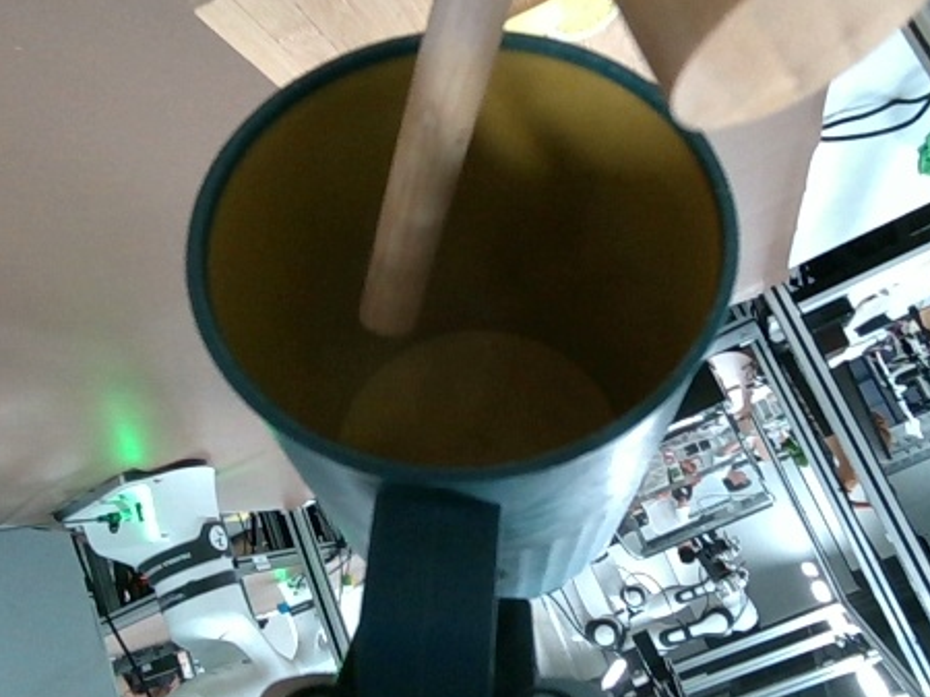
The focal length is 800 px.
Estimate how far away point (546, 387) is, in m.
0.189
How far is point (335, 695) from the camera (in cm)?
11.9
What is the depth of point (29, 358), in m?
0.681
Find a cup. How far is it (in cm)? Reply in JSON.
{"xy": [581, 282], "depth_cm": 16.9}
